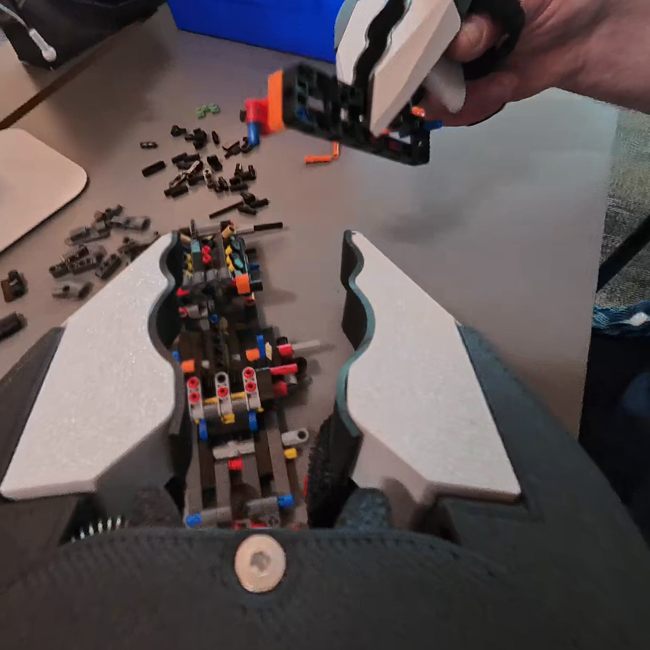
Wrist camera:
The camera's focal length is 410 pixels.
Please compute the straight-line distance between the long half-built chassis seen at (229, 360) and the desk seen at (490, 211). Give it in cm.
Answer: 23.7
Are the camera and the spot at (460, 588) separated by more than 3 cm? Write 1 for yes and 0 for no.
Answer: 1
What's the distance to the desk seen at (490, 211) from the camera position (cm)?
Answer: 34.2
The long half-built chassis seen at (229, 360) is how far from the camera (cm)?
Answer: 25.4
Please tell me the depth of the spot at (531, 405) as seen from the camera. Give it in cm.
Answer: 8.2
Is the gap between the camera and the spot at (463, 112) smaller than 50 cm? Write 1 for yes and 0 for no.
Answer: 1
